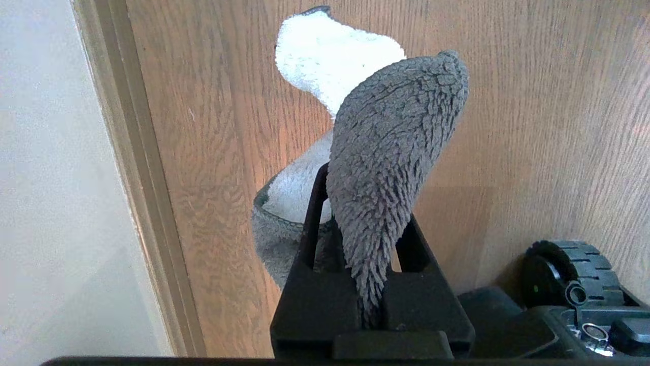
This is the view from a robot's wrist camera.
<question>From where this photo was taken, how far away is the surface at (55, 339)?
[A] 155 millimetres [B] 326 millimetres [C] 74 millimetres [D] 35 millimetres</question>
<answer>[B]</answer>
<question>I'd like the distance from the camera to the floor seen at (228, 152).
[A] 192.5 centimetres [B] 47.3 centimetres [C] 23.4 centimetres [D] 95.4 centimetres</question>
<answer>[B]</answer>
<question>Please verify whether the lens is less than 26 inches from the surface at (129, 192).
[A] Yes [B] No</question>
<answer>[A]</answer>
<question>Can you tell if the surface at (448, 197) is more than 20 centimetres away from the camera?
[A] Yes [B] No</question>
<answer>[A]</answer>
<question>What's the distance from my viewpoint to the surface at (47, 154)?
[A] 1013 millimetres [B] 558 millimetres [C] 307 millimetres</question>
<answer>[C]</answer>
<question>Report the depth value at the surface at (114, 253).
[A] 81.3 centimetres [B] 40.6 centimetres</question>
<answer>[B]</answer>
